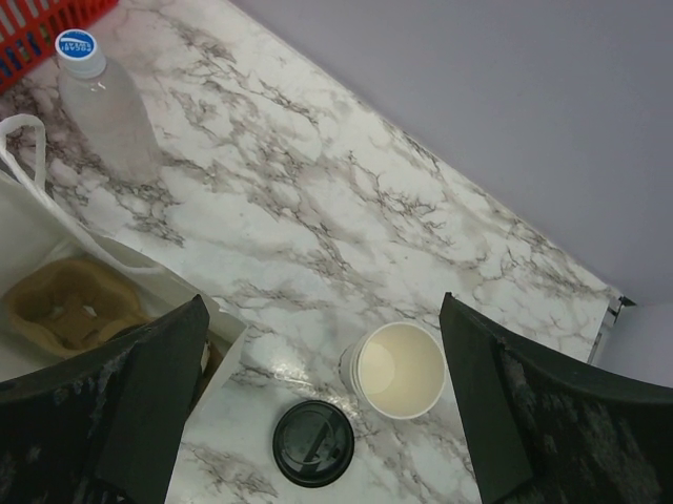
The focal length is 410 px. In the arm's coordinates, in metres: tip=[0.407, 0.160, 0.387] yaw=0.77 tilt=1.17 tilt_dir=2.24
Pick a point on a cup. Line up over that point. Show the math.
Cup: pixel (393, 368)
Spot straight below the gripper: (260, 357)
Gap right in the image ≈ 0.152 m
Gap up in the image ≈ -0.014 m
Image right, in the arm's axes = (cos(yaw), sin(yaw)) = (cos(0.77), sin(0.77)) = (0.718, 0.696)
Image up, in the arm's axes = (-sin(yaw), cos(yaw)) = (-0.696, 0.718)
Move = gap right × image right + gap up × image up = 0.152 × (0.718, 0.696) + (-0.014) × (-0.696, 0.718) = (0.119, 0.096) m
Goal = tip + move = (0.407, 0.160) + (0.119, 0.096) = (0.526, 0.256) m
Distance to move = √(0.119² + 0.096²) = 0.153 m
Lined up to begin with (within 0.02 m)? 0.153 ≥ 0.02, so no
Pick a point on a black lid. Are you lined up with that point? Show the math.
Black lid: pixel (313, 440)
Spot straight below the gripper: (260, 357)
Gap right in the image ≈ 0.064 m
Gap up in the image ≈ -0.094 m
Image right, in the arm's axes = (cos(yaw), sin(yaw)) = (cos(0.77), sin(0.77)) = (0.718, 0.696)
Image up, in the arm's axes = (-sin(yaw), cos(yaw)) = (-0.696, 0.718)
Move = gap right × image right + gap up × image up = 0.064 × (0.718, 0.696) + (-0.094) × (-0.696, 0.718) = (0.111, -0.023) m
Goal = tip + move = (0.407, 0.160) + (0.111, -0.023) = (0.518, 0.137) m
Distance to move = √(0.111² + (-0.023)²) = 0.113 m
Lined up (within 0.02 m)? 0.113 ≥ 0.02, so no
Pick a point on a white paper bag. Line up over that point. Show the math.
White paper bag: pixel (40, 235)
Spot straight below the gripper: (260, 357)
Gap right in the image ≈ -0.214 m
Gap up in the image ≈ 0.105 m
Image right, in the arm's axes = (cos(yaw), sin(yaw)) = (cos(0.77), sin(0.77)) = (0.718, 0.696)
Image up, in the arm's axes = (-sin(yaw), cos(yaw)) = (-0.696, 0.718)
Move = gap right × image right + gap up × image up = -0.214 × (0.718, 0.696) + 0.105 × (-0.696, 0.718) = (-0.227, -0.074) m
Goal = tip + move = (0.407, 0.160) + (-0.227, -0.074) = (0.180, 0.086) m
Distance to move = √((-0.227)² + (-0.074)²) = 0.239 m
Lined up to begin with (within 0.02 m)? 0.239 ≥ 0.02, so no
